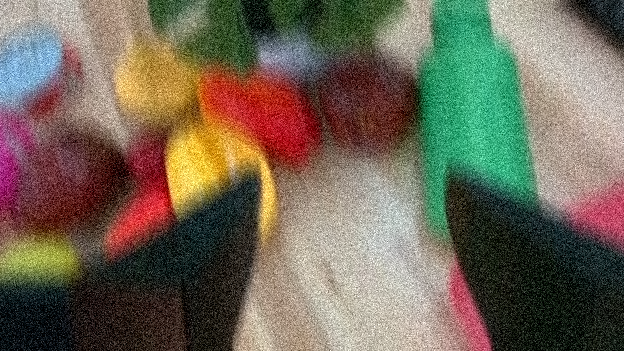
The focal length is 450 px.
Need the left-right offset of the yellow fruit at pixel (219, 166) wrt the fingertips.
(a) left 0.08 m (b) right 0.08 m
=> a
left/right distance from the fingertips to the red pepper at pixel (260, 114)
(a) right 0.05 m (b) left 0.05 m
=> b
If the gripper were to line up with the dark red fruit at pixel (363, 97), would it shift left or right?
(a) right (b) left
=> a
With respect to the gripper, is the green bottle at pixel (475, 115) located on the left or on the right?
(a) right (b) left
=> a
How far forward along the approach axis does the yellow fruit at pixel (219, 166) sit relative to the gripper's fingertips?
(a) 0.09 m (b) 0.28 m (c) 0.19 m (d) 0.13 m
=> c
